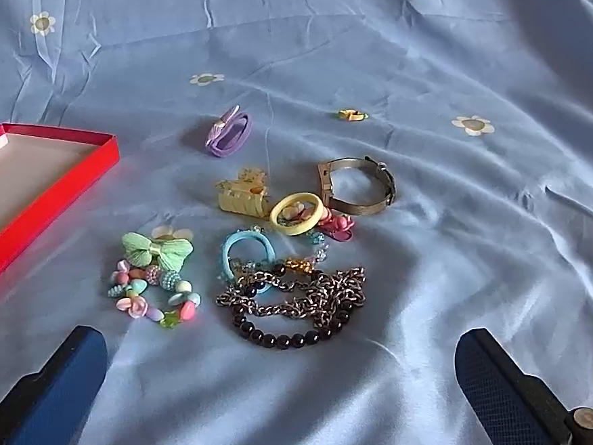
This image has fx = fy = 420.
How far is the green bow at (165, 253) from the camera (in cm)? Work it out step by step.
Actual size ≈ 4.3 cm
Endpoints: (124, 248), (188, 256)
Size in the image = √((188 − 124)² + (256 − 248)²) = 64 px
Depth = focal length × actual size ÷ size in the image = 420 × 4.3 ÷ 64 = 28.2 cm
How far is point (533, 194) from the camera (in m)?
0.29
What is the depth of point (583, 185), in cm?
28.4
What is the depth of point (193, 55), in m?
0.56
